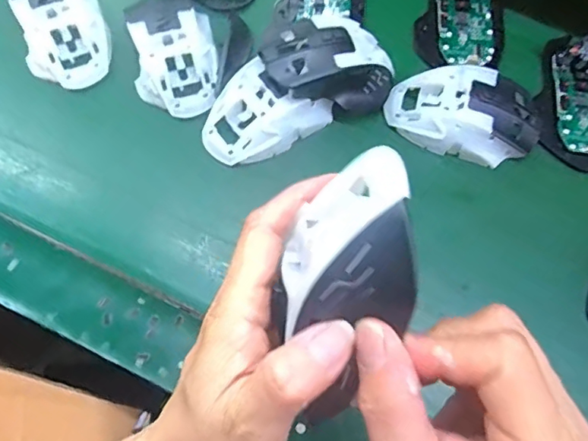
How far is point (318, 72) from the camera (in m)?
0.368
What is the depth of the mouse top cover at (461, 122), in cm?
40.2
